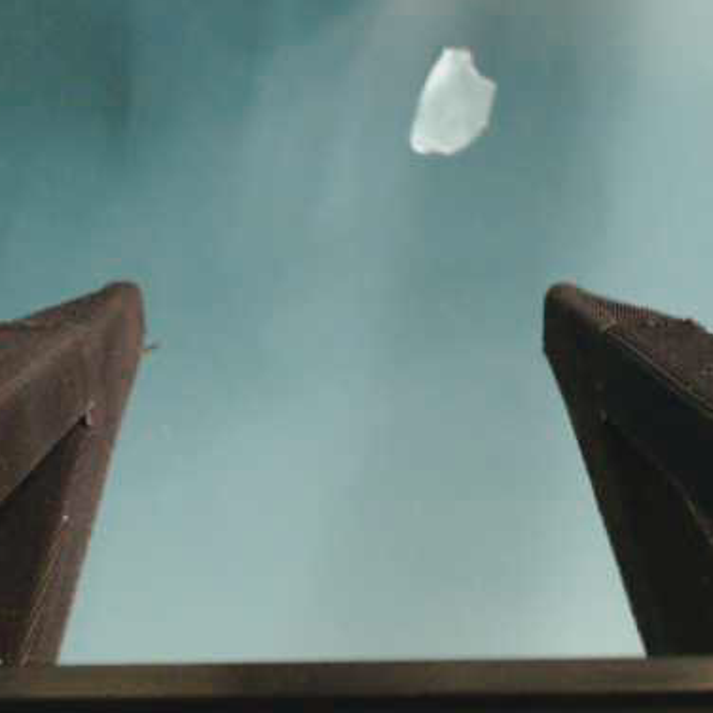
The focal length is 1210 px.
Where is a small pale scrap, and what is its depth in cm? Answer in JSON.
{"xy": [452, 101], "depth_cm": 20.0}
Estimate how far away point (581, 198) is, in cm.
20.2
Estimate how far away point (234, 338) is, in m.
0.195
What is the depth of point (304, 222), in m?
0.197
